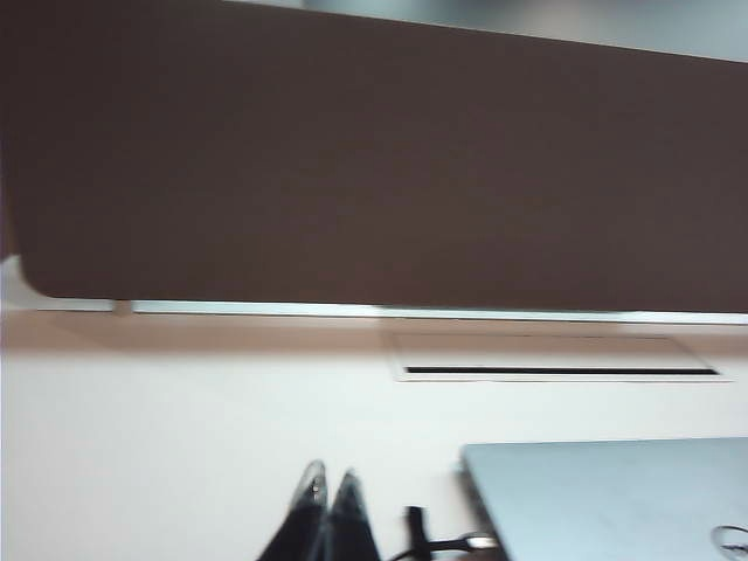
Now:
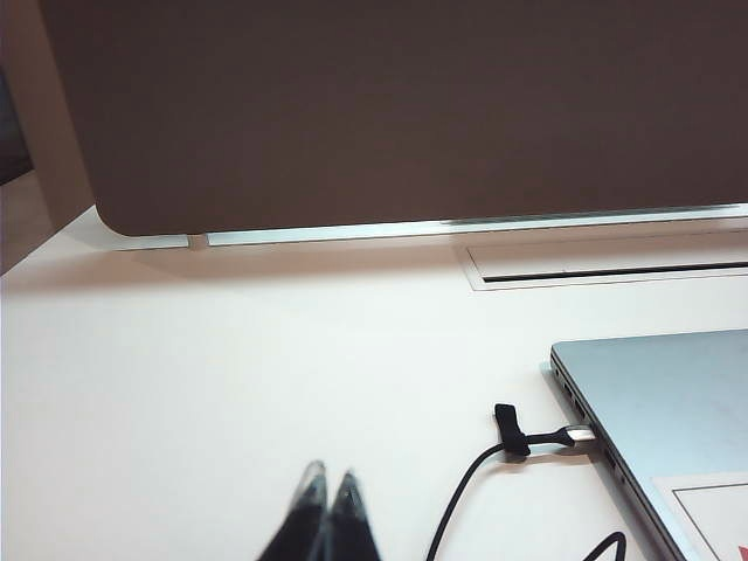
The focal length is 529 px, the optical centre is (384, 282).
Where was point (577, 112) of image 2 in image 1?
[499, 220]
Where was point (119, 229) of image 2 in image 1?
[43, 288]
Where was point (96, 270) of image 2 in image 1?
[8, 331]
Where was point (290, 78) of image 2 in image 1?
[236, 164]
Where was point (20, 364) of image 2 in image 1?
out of view
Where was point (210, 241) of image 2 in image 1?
[135, 307]
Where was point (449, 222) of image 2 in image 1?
[376, 306]
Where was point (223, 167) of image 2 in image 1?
[159, 238]
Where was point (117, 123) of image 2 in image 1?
[53, 187]
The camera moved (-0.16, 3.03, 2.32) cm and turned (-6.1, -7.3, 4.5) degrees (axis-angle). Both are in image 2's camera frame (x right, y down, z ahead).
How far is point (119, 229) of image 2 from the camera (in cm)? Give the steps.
Match in image 1: (43, 288)
Lens distortion: small
Corrected for the turn = (43, 288) rotated by (6.1, 7.3, -4.5) degrees = (130, 256)
Shift in y = 256 - 229 = 27 px
Pixels from centre = 256 - 282 = -26 px
Depth = (focal length · move down - pixels from centre · move ahead) / shift = (529 · 3.03 - (-26) · 2.32) / 27 = (1602.87 - (-60.32)) / 27 = 1663.19 / 27 = 61.6 cm
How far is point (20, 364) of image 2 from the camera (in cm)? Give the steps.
Match in image 1: out of view, so can't triangulate
Depth ≈ 43.2 cm
